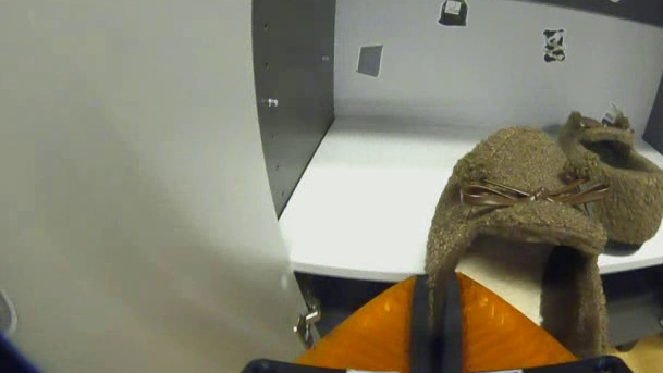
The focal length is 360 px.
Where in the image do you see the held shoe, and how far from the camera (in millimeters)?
[520, 213], 125 millimeters

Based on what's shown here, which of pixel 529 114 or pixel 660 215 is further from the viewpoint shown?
pixel 529 114

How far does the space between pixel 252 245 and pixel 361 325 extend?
141mm

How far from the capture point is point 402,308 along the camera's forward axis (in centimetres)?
11.5

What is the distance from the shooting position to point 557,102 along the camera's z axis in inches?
17.48

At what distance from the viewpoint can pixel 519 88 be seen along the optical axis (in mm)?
446

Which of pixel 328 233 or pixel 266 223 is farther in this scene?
pixel 328 233

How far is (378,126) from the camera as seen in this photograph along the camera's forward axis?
0.527m

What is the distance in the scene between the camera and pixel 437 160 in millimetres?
437

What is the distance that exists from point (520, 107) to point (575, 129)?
16.6 centimetres

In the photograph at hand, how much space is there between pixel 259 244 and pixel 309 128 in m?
0.219

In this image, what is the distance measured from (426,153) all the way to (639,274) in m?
0.453

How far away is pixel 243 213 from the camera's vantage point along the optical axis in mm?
217

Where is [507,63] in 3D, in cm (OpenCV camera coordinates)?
(25.1, -20.0, 42.6)

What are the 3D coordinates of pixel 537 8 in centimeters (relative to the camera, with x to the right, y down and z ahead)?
(27.7, -28.0, 36.0)

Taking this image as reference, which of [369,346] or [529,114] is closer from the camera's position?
[369,346]

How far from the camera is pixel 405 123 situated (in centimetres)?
52.8

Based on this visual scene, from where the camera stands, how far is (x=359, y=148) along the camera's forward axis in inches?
18.60
